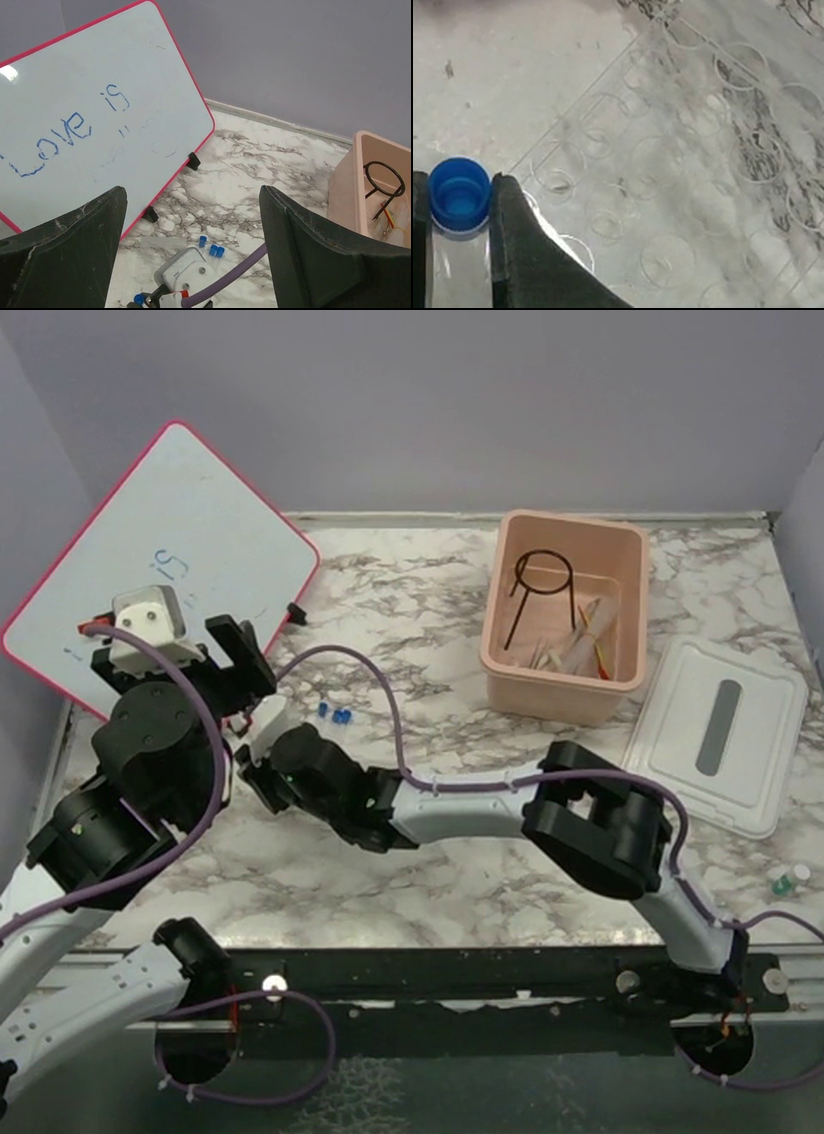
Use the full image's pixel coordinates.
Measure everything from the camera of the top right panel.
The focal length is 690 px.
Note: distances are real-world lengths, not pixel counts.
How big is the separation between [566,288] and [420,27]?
0.551 ft

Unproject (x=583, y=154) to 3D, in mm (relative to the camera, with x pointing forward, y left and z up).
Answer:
(225, 12, 0)

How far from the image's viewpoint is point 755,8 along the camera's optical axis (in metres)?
0.247

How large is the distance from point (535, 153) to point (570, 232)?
28mm

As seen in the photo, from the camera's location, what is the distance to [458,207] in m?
0.129

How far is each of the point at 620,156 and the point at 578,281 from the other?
13.9 centimetres

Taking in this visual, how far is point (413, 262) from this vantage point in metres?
0.095

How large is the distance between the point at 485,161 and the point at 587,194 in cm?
3.4

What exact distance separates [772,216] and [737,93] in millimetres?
41

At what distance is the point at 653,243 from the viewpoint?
0.220 metres

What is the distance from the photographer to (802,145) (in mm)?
235

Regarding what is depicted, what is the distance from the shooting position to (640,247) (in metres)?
0.220

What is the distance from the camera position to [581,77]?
0.762 feet

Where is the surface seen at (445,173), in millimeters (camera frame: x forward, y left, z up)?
(130, 33, -4)

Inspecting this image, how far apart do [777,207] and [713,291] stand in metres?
0.034

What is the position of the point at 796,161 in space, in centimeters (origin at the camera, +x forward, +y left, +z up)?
(23.3, -5.5, -0.2)

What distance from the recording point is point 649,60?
0.237 metres

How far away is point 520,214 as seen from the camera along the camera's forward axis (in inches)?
4.54
